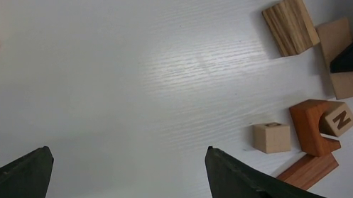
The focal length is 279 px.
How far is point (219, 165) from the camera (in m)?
0.124
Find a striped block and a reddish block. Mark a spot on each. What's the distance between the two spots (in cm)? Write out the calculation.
Striped block: pixel (292, 23), depth ≈ 29.4 cm
Reddish block: pixel (311, 127), depth ≈ 31.2 cm
Gap in the image plane ≈ 11.5 cm
Depth gap = 31.2 − 29.4 = 1.8 cm
Straight-line distance = √(gap in the image plane² + depth gap²) = √(11.5² + 1.8²) = 11.6 cm
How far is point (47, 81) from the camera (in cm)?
30.8
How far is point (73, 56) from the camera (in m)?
0.307
